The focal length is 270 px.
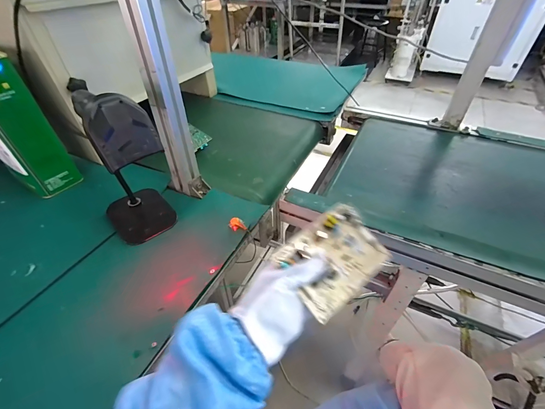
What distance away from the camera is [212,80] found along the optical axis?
35.98 inches

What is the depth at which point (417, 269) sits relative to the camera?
0.474 meters

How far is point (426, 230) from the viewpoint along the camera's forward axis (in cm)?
45.9

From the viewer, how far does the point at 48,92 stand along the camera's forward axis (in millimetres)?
555

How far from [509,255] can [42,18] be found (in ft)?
2.880

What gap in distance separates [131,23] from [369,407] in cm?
72.9

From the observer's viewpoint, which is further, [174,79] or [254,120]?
[254,120]

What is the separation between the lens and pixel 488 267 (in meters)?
0.407

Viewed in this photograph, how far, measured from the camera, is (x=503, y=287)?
413 mm

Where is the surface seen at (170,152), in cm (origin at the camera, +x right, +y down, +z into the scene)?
(-19.6, -10.0, 52.0)

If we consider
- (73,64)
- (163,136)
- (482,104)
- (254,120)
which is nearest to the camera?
(163,136)

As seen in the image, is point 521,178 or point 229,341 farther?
point 521,178

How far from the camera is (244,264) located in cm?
50.7

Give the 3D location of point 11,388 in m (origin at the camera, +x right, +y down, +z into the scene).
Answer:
(-0.318, 0.223, 0.334)

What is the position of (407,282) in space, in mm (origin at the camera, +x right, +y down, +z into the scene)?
(252, 146, 508)

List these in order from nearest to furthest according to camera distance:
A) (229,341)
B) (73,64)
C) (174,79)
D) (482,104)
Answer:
1. (229,341)
2. (174,79)
3. (73,64)
4. (482,104)

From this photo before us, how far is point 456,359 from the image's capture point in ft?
1.732

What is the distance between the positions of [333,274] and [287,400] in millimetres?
881

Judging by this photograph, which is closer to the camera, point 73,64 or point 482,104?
point 73,64

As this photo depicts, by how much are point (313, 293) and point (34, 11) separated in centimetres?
65.2

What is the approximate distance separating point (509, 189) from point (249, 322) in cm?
57.8

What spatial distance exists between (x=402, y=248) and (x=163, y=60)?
49.2cm

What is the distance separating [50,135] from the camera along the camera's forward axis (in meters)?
0.565
